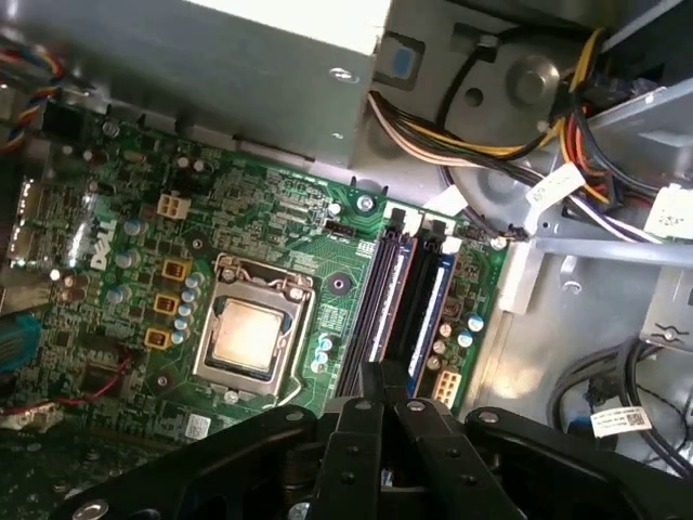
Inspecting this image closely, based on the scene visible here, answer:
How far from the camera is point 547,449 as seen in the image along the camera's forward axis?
9.6cm

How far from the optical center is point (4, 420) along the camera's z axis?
0.216 meters

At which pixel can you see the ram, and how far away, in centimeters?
[378, 311], 21.8 centimeters

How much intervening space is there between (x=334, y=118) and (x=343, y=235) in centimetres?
9.2

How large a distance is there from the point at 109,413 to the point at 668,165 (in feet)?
0.990

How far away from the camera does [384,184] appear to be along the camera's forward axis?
0.749 feet

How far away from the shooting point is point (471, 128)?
22.7 centimetres

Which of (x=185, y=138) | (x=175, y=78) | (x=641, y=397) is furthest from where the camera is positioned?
(x=641, y=397)

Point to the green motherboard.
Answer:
(130, 217)

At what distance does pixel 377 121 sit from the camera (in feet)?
0.737

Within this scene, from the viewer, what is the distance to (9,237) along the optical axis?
0.178 m

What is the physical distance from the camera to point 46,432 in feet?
0.685

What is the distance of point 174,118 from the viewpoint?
0.713 feet

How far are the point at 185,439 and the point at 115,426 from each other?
38mm

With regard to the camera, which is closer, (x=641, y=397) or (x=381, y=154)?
(x=381, y=154)

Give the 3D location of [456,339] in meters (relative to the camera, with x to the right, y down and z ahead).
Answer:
(0.056, 0.039, 0.220)

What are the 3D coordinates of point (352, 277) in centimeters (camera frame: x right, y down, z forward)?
(0.3, 0.7, 22.3)

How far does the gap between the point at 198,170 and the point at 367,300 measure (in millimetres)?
104
